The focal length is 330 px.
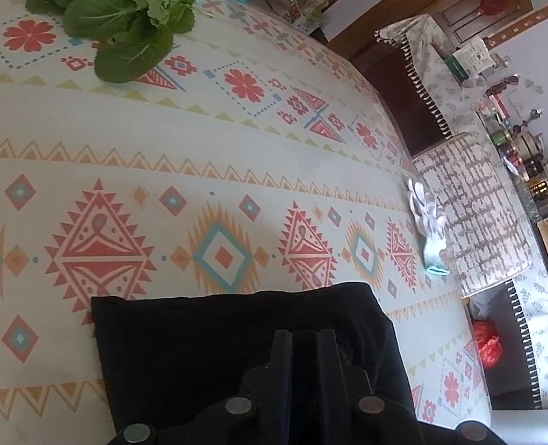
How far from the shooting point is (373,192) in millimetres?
453

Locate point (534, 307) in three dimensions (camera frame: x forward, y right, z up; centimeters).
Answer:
(101.6, 107.0, -32.8)

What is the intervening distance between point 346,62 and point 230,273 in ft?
1.96

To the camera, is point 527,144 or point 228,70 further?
point 527,144

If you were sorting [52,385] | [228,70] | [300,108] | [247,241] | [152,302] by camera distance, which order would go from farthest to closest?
[300,108] → [228,70] → [247,241] → [152,302] → [52,385]

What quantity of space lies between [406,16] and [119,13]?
2.88 meters

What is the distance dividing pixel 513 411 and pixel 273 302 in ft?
4.59

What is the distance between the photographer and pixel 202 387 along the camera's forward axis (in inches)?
6.70

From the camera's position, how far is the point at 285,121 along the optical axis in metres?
0.39

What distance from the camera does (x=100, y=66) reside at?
244 mm

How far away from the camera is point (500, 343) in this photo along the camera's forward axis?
1340 millimetres

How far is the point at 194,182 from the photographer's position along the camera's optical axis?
0.26 metres

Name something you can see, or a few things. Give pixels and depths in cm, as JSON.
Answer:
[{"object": "patterned tablecloth", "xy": [91, 172], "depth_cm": 20.7}, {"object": "white glove", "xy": [426, 225], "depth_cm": 49.7}]

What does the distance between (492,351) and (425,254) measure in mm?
1237

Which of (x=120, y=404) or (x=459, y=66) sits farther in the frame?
(x=459, y=66)

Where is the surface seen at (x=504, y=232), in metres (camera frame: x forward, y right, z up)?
(0.719, 0.603, -0.015)

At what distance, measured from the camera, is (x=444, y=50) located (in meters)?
1.49

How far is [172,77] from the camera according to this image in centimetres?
29.9
